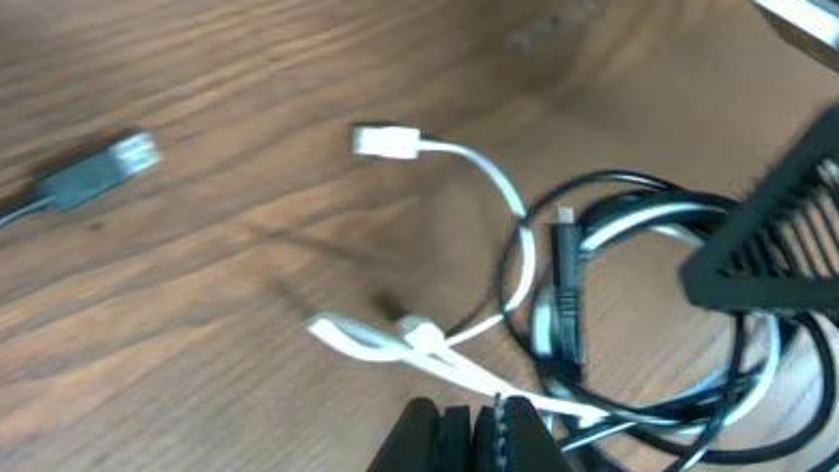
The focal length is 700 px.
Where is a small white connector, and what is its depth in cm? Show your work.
Pixel: (389, 142)
Opposite edges: (352, 137), (420, 144)
Apparent size = √((420 - 352)² + (144 - 137)²) = 68 px
True size ≈ 3.3 cm
Depth = focal length × true size / apparent size = 700 × 3.3 / 68 = 34.0 cm
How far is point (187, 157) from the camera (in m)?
0.27
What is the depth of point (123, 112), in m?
0.26
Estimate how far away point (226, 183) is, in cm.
27.7
